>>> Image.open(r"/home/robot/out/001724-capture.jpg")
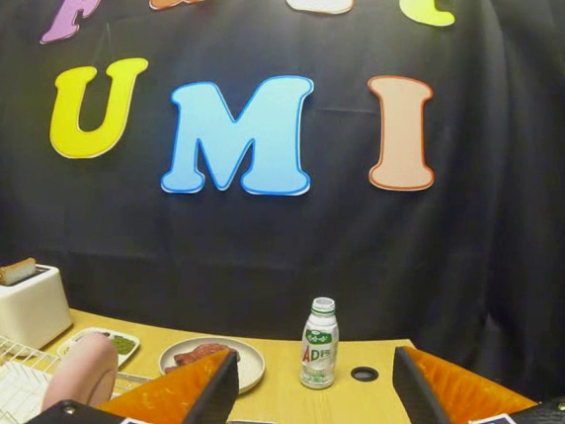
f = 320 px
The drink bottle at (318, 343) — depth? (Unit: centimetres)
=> I'd say 47.1 centimeters.
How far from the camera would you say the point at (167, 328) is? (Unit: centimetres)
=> Maybe 72.8 centimeters.
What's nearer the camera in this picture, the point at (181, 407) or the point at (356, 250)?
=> Looks like the point at (181, 407).
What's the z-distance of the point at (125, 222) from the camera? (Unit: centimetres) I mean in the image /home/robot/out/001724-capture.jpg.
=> Estimated at 72.3 centimeters.
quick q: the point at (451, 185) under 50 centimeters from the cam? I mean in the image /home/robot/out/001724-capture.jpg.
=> no
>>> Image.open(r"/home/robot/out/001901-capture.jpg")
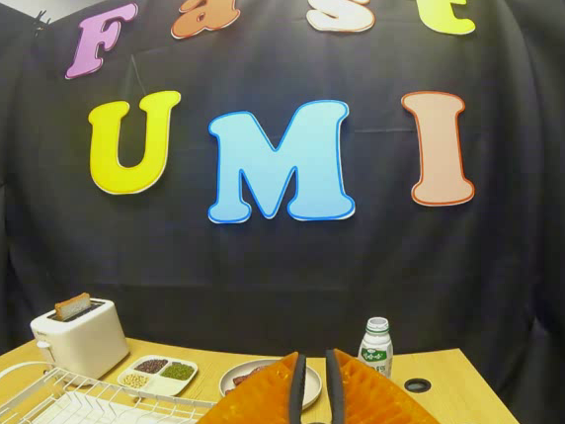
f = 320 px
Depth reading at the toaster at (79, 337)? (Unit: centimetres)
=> It's roughly 52.3 centimeters from the lens.
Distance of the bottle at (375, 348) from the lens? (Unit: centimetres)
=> About 46.7 centimeters from the camera.
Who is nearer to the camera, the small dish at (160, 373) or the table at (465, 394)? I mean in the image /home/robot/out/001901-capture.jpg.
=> Going with the table.
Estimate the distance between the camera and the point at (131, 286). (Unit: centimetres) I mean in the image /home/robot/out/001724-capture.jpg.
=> About 73.0 centimeters from the camera.
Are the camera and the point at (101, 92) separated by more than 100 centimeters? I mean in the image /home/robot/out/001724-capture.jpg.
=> no
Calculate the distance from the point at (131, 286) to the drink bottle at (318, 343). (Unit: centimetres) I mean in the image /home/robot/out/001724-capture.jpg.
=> About 50.6 centimeters.
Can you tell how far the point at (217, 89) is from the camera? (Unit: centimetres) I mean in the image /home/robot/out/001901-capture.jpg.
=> I'd estimate 76.3 centimeters.
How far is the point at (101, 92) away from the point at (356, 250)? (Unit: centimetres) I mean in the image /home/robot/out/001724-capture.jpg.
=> The distance is about 79.9 centimeters.
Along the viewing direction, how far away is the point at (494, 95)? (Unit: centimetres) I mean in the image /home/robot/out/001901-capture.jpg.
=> Estimated at 63.6 centimeters.
